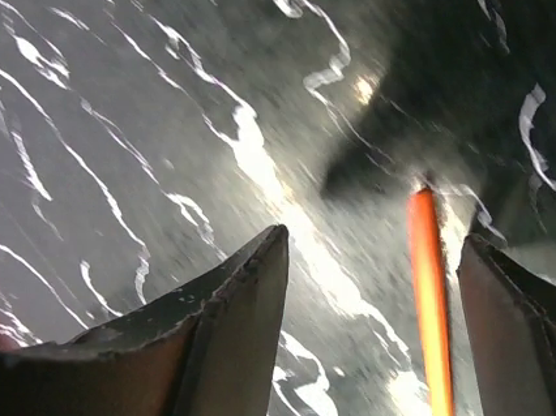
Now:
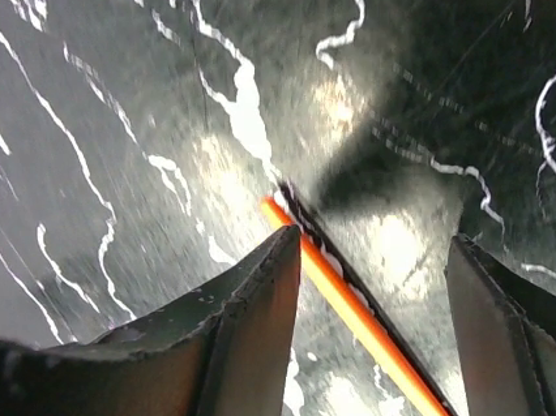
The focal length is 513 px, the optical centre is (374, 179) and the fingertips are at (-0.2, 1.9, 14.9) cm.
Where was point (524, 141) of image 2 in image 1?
[514, 159]
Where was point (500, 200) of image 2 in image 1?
[497, 216]
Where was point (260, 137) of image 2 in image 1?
[267, 172]
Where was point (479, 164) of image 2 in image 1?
[473, 184]
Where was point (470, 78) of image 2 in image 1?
[455, 103]
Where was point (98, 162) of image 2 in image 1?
[126, 203]
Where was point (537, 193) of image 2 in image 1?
[534, 208]
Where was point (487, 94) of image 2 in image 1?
[473, 117]
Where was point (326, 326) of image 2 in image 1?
[349, 343]
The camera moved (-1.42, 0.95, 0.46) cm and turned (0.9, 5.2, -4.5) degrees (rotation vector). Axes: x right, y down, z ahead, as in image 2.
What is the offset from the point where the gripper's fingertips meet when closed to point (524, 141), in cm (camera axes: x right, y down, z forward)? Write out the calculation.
Match in image 1: (514, 159)
Lens distortion: small
With the camera's turn undone = (514, 159) rotated by (-0.9, -5.2, 4.5) degrees = (466, 176)
Disparity in x = 466 - 524 = -58 px
Pixels from centre = 466 - 374 = 92 px
Depth = (focal length × move right - pixels from centre × move ahead) / disparity = (513 × (-1.42) - 92 × 0.46) / (-58) = (-728.46 - 42.32) / (-58) = -770.78 / (-58) = 13.3 cm
Right of the camera = (x - centre x) × depth / focal length = (524 - 374) × 13.3 / 513 = 3.9 cm
Down from the camera = (y - centre y) × depth / focal length = (141 - 179) × 13.3 / 513 = -1.0 cm
From the fingertips = (right, down, depth) - fingertips = (3.9, -1.0, 13.3) - (-0.2, 1.9, 14.9) = (4.1, -2.9, -1.6) cm
Is that point where the fingertips would close? no
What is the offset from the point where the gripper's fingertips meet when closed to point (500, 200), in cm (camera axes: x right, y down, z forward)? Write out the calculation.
Match in image 1: (497, 216)
Lens distortion: small
With the camera's turn undone = (497, 216) rotated by (-0.9, -5.2, 4.5) degrees = (445, 231)
Disparity in x = 445 - 500 = -55 px
Pixels from centre = 445 - 374 = 71 px
Depth = (focal length × move right - pixels from centre × move ahead) / disparity = (513 × (-1.42) - 71 × 0.46) / (-55) = (-728.46 - 32.66) / (-55) = -761.12 / (-55) = 13.8 cm
Right of the camera = (x - centre x) × depth / focal length = (500 - 374) × 13.8 / 513 = 3.4 cm
Down from the camera = (y - centre y) × depth / focal length = (200 - 179) × 13.8 / 513 = 0.6 cm
From the fingertips = (right, down, depth) - fingertips = (3.4, 0.6, 13.8) - (-0.2, 1.9, 14.9) = (3.6, -1.3, -1.1) cm
Is that point where the fingertips would close? maybe
